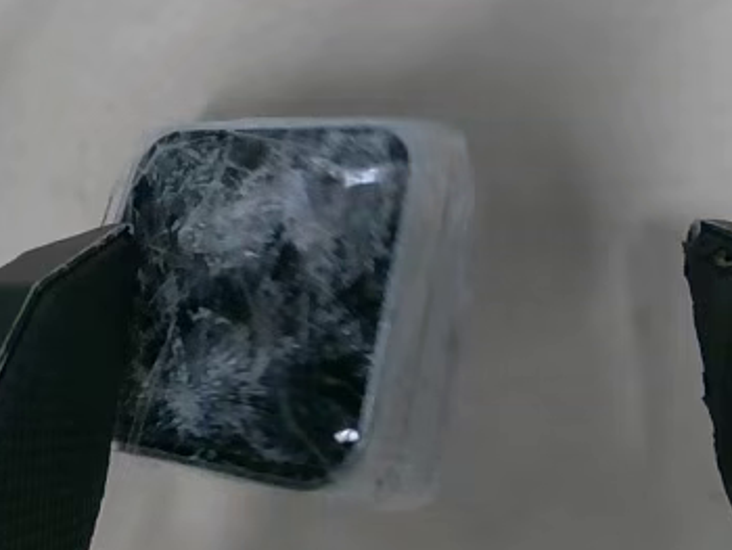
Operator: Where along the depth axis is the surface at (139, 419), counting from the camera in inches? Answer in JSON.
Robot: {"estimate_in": 3.6}
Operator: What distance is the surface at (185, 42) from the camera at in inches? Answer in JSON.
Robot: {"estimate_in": 5.5}
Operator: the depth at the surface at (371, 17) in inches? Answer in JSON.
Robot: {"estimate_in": 5.2}
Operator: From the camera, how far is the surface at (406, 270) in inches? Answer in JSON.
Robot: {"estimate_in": 3.4}
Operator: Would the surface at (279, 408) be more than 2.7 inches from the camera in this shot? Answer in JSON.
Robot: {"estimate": true}
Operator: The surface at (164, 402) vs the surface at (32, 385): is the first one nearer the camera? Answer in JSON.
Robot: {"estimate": false}
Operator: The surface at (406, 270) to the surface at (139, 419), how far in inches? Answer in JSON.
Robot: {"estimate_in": 1.3}
